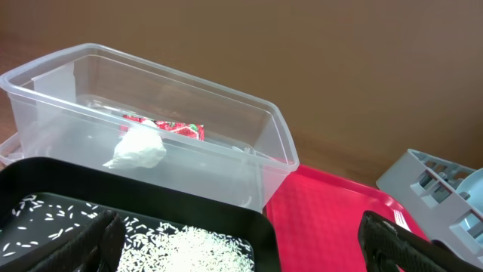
Give the horizontal direction the white tissue has to move in to be centred in the image. Format: JSON
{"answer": "right"}

Is the measured width of the white tissue above 10 centimetres? Format: JSON
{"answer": false}

Does the red tray at (319, 202) lie farther from the camera than the white tissue, or closer to it? Format: JSON
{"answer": "farther"}

To get to the white tissue, must the red tray at (319, 202) move right or left in the picture? Format: JSON
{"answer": "left"}

Is the white tissue down or up from the red tray at (319, 202), going by the image? Format: JSON
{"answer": "up"}

